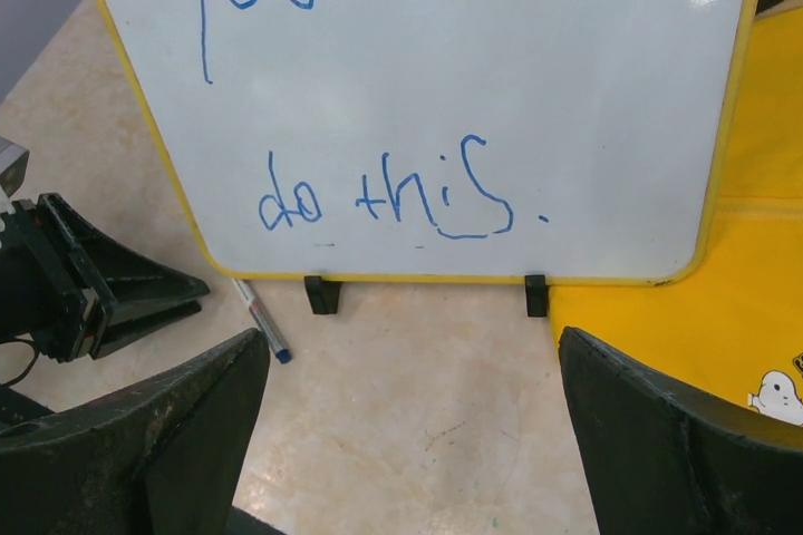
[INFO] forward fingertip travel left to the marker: 138 mm
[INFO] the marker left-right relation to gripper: Left
